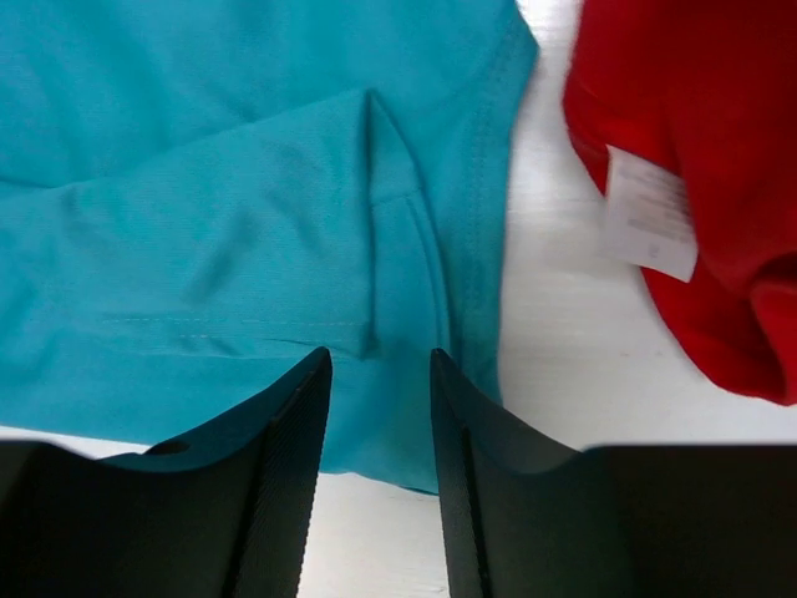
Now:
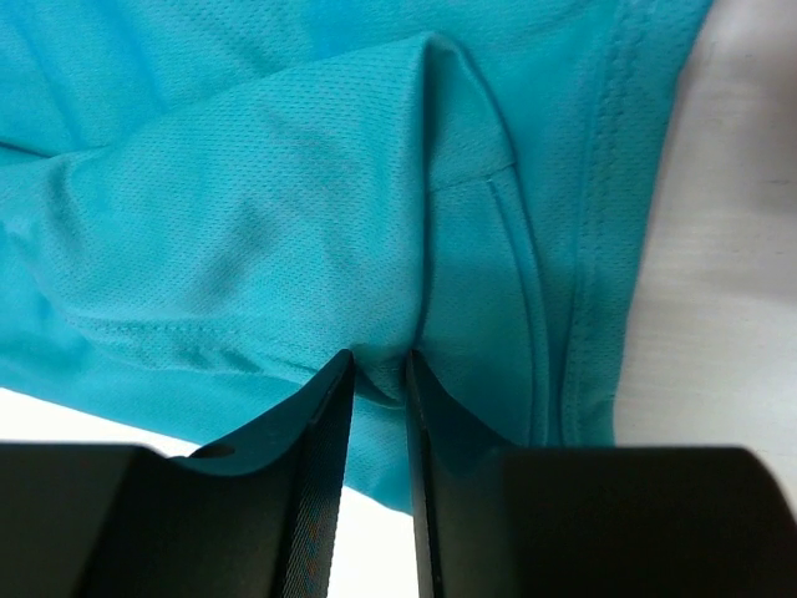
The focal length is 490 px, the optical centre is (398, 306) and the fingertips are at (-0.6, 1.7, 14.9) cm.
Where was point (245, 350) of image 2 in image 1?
[231, 334]
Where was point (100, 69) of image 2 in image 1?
[108, 114]
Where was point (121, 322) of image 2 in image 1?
[124, 314]
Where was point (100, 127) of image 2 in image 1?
[104, 162]
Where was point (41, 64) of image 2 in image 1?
[54, 109]
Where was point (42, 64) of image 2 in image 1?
[55, 109]
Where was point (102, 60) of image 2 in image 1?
[111, 107]
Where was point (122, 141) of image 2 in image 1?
[129, 171]
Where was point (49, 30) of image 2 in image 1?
[63, 81]
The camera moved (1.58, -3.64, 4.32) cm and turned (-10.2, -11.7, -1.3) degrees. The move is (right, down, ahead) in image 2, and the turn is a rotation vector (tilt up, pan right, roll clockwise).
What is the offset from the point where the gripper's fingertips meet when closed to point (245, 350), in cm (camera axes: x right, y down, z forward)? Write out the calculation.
In image 1: (231, 334)
Lens distortion: small
Without the rotation = (231, 334) rotated by (10.2, 11.7, 1.3) degrees = (337, 244)
Shift in y = 244 - 350 = -106 px
Pixels from centre = 244 - 306 = -62 px
Depth = (focal length · move down - pixels from centre · move ahead) / shift = (490 · (-3.64) - (-62) · 4.32) / (-106) = (-1783.6 - (-267.84)) / (-106) = -1515.76 / (-106) = 14.3 cm
Right of the camera = (x - centre x) · depth / focal length = (245 - 398) · 14.3 / 490 = -4.5 cm
Down from the camera = (y - centre y) · depth / focal length = (350 - 306) · 14.3 / 490 = 1.3 cm
From the fingertips = (right, down, depth) - fingertips = (-4.5, 1.3, 14.3) - (-0.6, 1.7, 14.9) = (-3.9, -0.4, -0.6) cm
Would the fingertips close on that exact spot? maybe
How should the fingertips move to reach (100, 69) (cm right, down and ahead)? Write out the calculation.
In image 1: (108, 114)
Lens distortion: small
Without the rotation = (108, 114) rotated by (10.2, 11.7, 1.3) degrees = (217, 24)
Shift in x = 217 - 100 = 117 px
Pixels from centre = 217 - 398 = -181 px
Depth = (focal length · move right - pixels from centre · move ahead) / shift = (490 · 1.58 - (-181) · 4.32) / 117 = (774.2 - (-781.92)) / 117 = 1556.12 / 117 = 13.3 cm
Right of the camera = (x - centre x) · depth / focal length = (100 - 398) · 13.3 / 490 = -8.1 cm
Down from the camera = (y - centre y) · depth / focal length = (69 - 306) · 13.3 / 490 = -6.4 cm
From the fingertips = (right, down, depth) - fingertips = (-8.1, -6.4, 13.3) - (-0.6, 1.7, 14.9) = (-7.5, -8.1, -1.6) cm
Would the fingertips close on that exact spot? no
